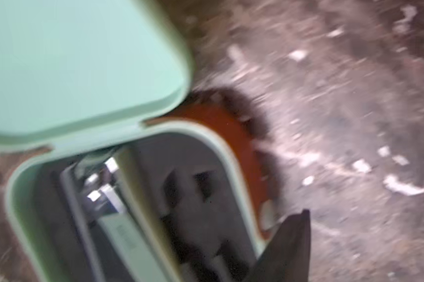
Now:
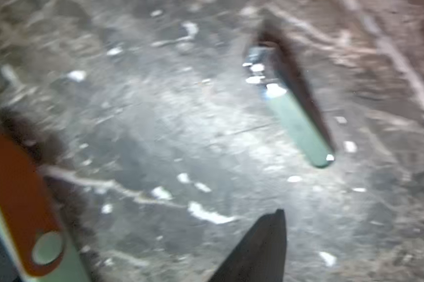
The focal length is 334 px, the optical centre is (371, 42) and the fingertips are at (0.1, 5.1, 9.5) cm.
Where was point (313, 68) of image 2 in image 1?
out of view
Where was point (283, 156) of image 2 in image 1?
out of view
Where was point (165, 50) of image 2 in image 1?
[383, 31]
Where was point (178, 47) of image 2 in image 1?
[396, 29]
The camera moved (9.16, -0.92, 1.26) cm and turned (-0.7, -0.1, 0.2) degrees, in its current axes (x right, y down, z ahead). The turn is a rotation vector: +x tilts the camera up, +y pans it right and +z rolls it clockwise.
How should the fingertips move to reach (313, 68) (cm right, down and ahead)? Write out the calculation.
Same point in image 1: out of view, so can't triangulate
Depth ~ 14.0 cm
Right of the camera = (x - centre x) * depth / focal length = (313 - 371) * 14.0 / 334 = -2.4 cm
Down from the camera = (y - centre y) * depth / focal length = (68 - 42) * 14.0 / 334 = 1.1 cm
Offset = (right, down, depth) - fingertips = (-2.4, 1.1, 14.0) - (0.1, 5.1, 9.5) = (-2.5, -4.0, 4.5) cm
Is that point where the fingertips would close? no
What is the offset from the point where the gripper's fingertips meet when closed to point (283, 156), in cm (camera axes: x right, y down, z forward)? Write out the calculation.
Same point in image 1: out of view, so can't triangulate
Depth ~ 14.8 cm
Right of the camera ~ -3.9 cm
Down from the camera ~ 4.7 cm
Offset = (right, down, depth) - fingertips = (-3.9, 4.7, 14.8) - (0.1, 5.1, 9.5) = (-4.0, -0.4, 5.3) cm
Is that point where the fingertips would close? no
